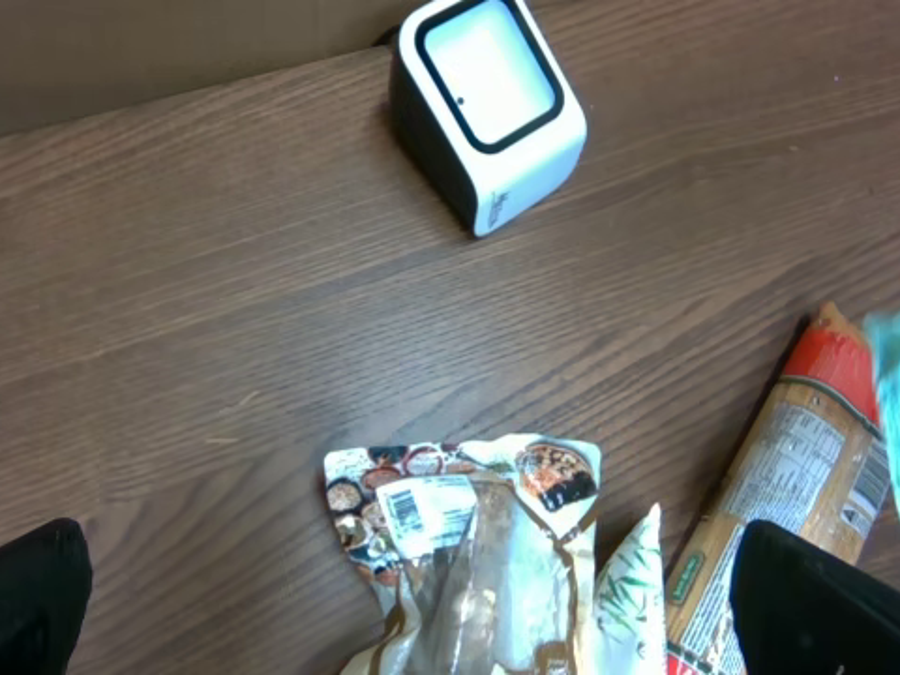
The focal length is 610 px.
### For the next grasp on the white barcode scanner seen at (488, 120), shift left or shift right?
right

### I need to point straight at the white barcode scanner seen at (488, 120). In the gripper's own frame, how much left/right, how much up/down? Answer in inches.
2.0 inches right; 1.2 inches up

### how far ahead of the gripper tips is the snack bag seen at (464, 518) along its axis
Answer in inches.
6.7 inches

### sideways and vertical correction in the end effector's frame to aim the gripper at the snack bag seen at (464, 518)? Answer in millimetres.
32 millimetres right; 148 millimetres down

